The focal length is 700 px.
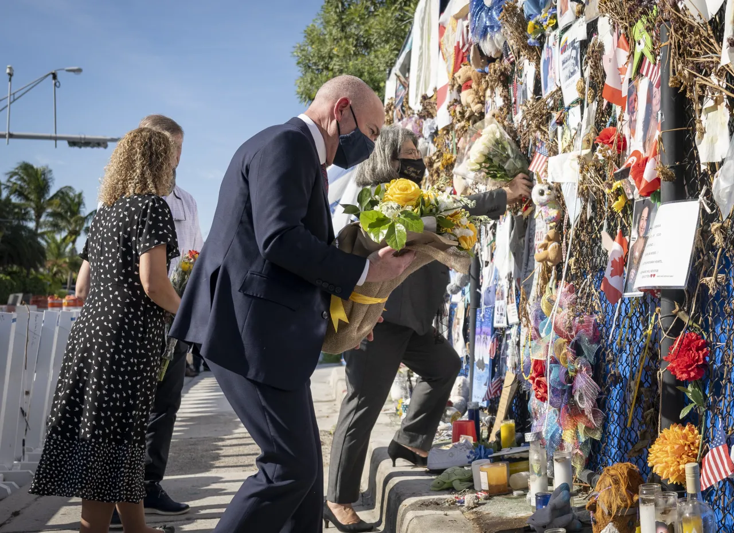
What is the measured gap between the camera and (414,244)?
2.54m

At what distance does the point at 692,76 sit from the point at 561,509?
1.88 meters

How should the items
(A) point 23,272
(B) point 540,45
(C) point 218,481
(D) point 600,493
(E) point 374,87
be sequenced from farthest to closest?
(A) point 23,272, (E) point 374,87, (C) point 218,481, (B) point 540,45, (D) point 600,493

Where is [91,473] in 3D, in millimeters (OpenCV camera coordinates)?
(-1263, 949, 3219)

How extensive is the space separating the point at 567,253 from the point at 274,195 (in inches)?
76.5

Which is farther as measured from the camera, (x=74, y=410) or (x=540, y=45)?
(x=540, y=45)

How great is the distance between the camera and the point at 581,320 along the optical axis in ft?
11.9

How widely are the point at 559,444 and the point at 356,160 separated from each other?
6.53ft

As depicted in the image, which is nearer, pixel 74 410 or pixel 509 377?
pixel 74 410

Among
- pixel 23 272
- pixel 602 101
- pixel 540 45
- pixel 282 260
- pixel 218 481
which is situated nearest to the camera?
pixel 282 260

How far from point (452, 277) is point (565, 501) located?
3533 mm

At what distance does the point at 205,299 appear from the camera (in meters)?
2.47

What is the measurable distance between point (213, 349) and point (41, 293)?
185 ft

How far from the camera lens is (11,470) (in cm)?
521

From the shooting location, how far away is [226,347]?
2.36m

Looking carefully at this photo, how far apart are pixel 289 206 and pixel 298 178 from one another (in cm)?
11

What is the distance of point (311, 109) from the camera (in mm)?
2730

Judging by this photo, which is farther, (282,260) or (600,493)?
(600,493)

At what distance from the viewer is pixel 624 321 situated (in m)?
3.44

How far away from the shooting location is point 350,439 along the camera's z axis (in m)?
3.91

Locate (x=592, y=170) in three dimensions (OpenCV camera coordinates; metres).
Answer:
(1.17, -0.50, 3.63)

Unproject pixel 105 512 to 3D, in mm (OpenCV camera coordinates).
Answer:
(-1207, 1134, 3246)

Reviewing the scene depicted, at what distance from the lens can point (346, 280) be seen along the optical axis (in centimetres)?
241
